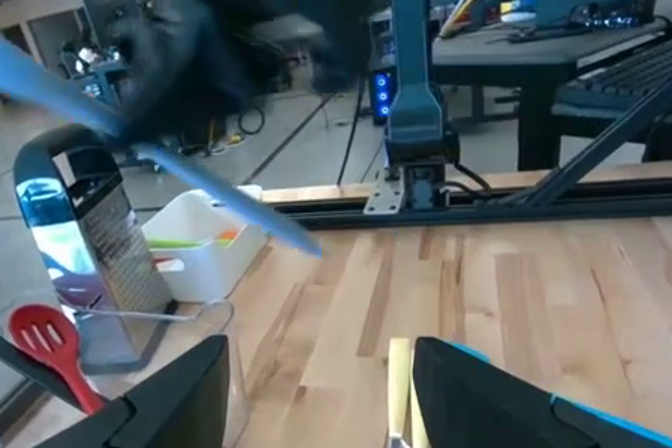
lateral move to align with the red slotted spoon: 238mm to the left.
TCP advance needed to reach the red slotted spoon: 318mm.
